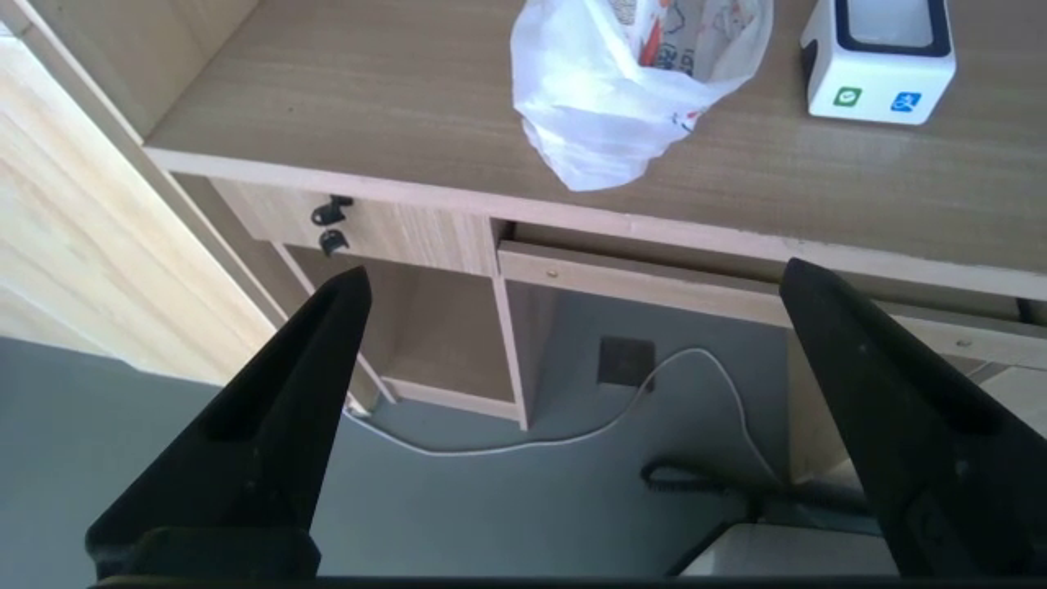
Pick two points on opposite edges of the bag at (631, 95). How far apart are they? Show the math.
True size ≈ 15.5 cm
Opposite edges: (514, 95), (725, 95)
Apparent size = 725 - 514 = 211 px
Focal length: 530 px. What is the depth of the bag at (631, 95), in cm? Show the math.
Depth = focal length · true size / apparent size = 530 · 15.5 / 211 = 38.9 cm
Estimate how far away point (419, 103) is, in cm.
50.6
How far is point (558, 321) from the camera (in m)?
1.194
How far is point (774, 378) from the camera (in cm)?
110.8
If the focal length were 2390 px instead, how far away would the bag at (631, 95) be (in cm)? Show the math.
Depth = focal length · true size / apparent size = 2390 · 15.5 / 211 = 175.6 cm
